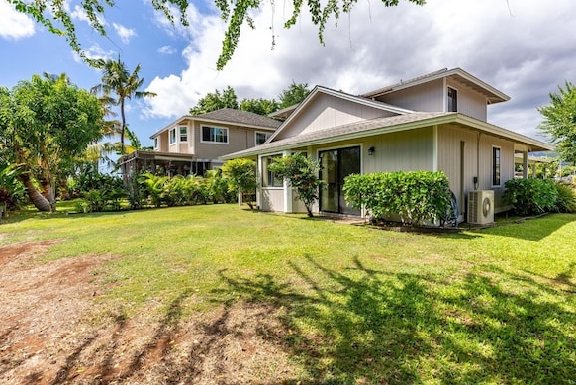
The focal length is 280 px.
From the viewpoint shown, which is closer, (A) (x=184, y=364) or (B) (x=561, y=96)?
(A) (x=184, y=364)

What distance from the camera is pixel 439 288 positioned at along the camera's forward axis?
3525mm

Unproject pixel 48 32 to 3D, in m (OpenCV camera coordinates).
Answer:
(-2.84, -1.91, 3.38)

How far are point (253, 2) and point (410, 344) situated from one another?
4.17 meters

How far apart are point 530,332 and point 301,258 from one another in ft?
10.4

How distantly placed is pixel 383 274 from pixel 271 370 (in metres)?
2.43

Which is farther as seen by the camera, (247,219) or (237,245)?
(247,219)

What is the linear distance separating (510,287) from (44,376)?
484 cm

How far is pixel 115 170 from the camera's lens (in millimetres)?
23245

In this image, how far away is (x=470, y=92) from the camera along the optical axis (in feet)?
39.4

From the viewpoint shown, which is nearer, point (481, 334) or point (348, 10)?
point (481, 334)

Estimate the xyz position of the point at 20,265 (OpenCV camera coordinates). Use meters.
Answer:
(-4.81, 1.32, 5.23)

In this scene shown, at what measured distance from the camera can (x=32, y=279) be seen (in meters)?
4.47

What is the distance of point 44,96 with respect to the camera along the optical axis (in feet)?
42.5

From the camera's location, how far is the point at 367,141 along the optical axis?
30.1 feet

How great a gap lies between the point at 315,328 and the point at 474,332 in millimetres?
1463

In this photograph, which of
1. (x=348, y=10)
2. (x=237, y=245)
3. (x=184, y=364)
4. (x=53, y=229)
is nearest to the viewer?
(x=184, y=364)

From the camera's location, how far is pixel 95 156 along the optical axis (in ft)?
80.6

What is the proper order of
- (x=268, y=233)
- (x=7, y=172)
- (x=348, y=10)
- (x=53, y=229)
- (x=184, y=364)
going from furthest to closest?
(x=7, y=172) → (x=53, y=229) → (x=268, y=233) → (x=348, y=10) → (x=184, y=364)

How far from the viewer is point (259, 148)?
43.3 feet

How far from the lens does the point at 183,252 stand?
18.4 feet

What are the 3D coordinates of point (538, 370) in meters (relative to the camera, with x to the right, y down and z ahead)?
(1.86, 1.32, 2.06)

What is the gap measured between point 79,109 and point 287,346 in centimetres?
1591
